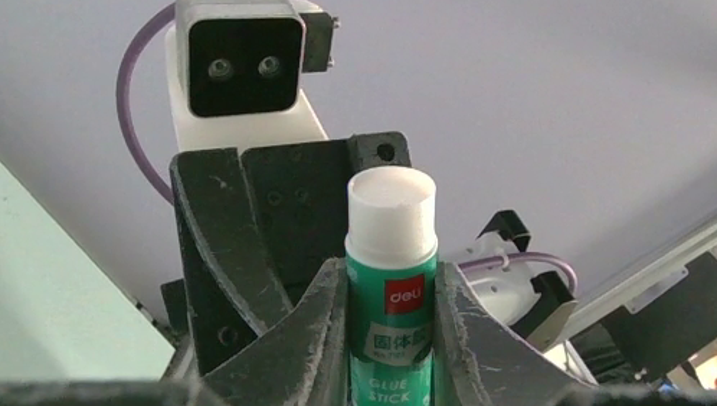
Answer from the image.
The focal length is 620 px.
the spot at pixel (454, 68)-the spot at pixel (415, 180) closer to camera - The spot at pixel (415, 180).
d(the spot at pixel (588, 308), the spot at pixel (317, 316)) - 83.8 centimetres.
depth order the spot at pixel (323, 228) vs the spot at pixel (10, 35) - farther - The spot at pixel (10, 35).
the spot at pixel (125, 12) depth - 74.9 centimetres.
the spot at pixel (588, 308) vs the spot at pixel (317, 316) nearer camera - The spot at pixel (317, 316).
